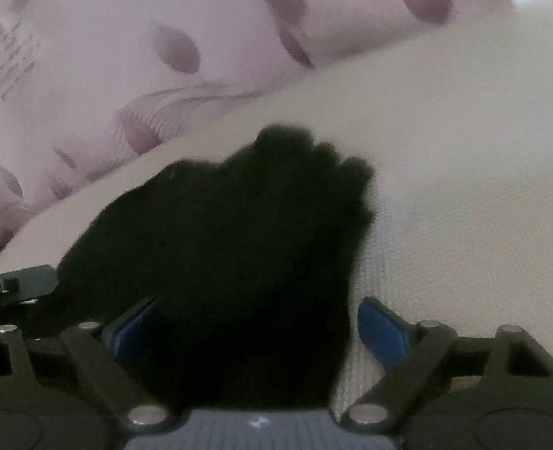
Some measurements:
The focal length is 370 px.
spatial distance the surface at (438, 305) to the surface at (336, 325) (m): 0.046
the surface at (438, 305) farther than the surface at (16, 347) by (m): 0.083
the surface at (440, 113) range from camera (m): 0.242
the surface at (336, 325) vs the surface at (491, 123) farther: surface at (491, 123)
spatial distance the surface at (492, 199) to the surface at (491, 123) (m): 0.069
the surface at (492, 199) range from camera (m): 0.170
